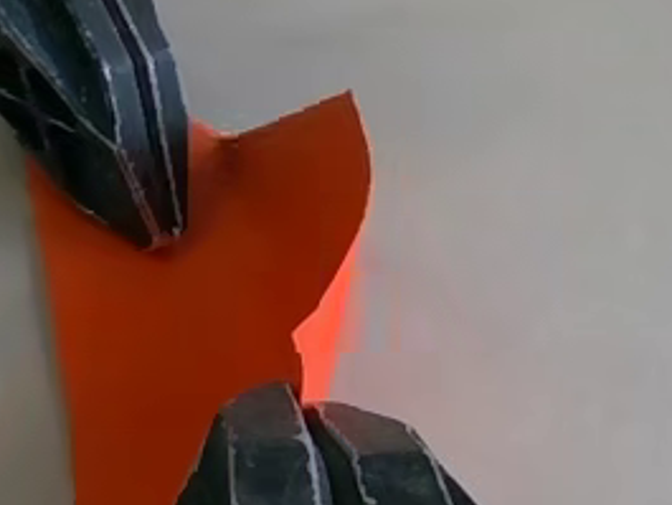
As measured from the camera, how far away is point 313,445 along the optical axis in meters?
0.08

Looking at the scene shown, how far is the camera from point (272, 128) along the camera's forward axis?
0.17 meters

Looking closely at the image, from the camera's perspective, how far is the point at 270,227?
0.16 meters

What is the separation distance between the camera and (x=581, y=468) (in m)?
0.15

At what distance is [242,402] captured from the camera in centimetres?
8.6

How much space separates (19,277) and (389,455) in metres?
0.10

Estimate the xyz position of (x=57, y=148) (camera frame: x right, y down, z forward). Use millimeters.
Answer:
(-45, -17, 157)

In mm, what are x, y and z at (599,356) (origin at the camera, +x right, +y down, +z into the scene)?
(43, 17, 166)

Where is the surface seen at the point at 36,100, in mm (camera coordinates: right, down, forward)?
(-47, -24, 153)

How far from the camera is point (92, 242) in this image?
0.525 ft

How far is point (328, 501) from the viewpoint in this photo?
74 mm

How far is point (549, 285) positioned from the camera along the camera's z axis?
0.574 feet

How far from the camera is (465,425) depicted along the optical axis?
14.8 cm

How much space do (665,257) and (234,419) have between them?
5.07 inches
